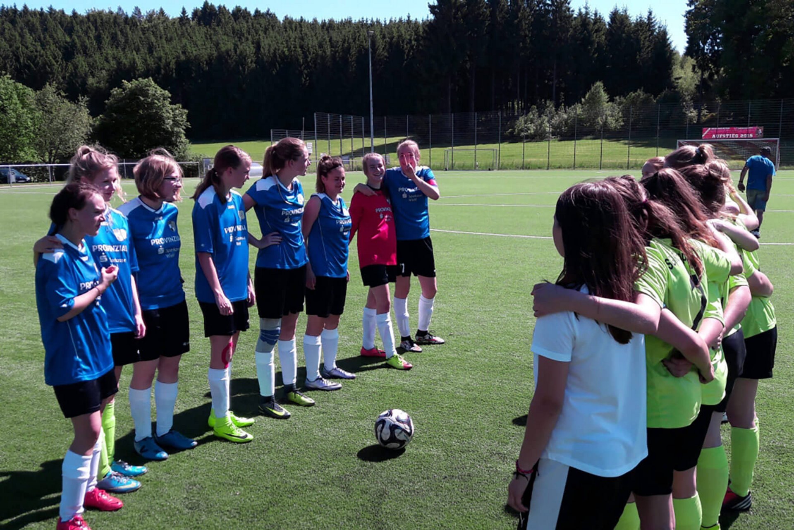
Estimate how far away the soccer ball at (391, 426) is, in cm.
437.1
